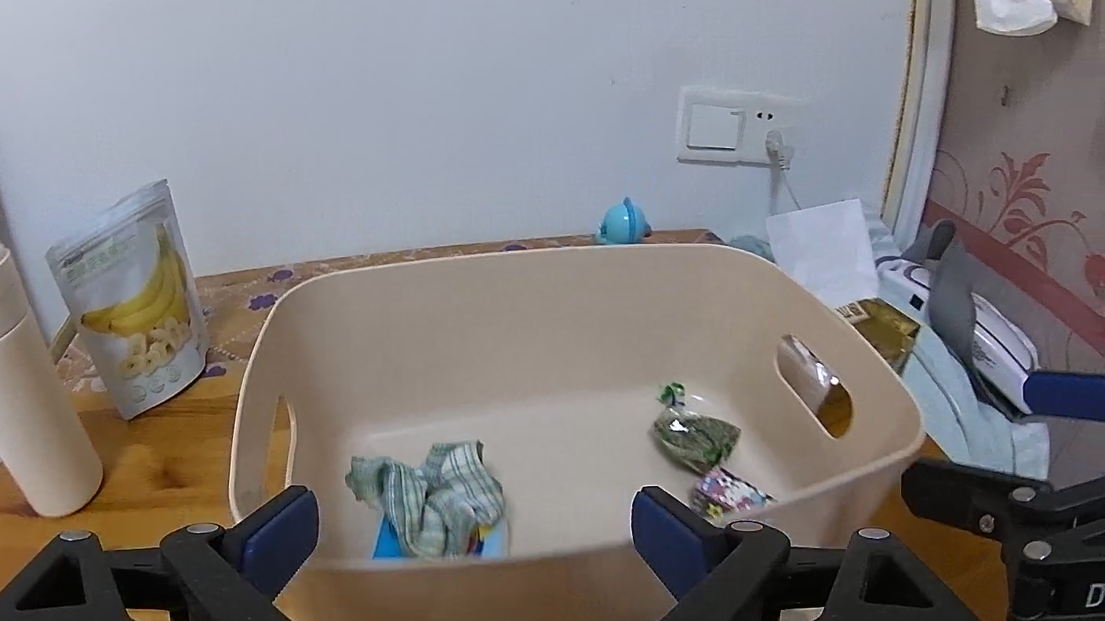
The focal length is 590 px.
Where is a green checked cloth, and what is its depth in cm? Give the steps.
Pixel: (431, 505)
Opposite edges: (380, 511), (501, 491)
Size in pixels = √((501 - 380)² + (511 - 491)²) = 123 px
Physical size ≈ 5.9 cm
Depth = focal length · physical size / size in pixels = 590 · 5.9 / 123 = 28.3 cm
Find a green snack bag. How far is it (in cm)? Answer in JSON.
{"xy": [697, 441], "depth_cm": 32.2}
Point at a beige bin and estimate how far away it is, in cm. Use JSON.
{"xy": [545, 356], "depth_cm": 37.1}
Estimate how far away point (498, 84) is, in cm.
54.5
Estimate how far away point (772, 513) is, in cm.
17.4
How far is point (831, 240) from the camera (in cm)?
38.7
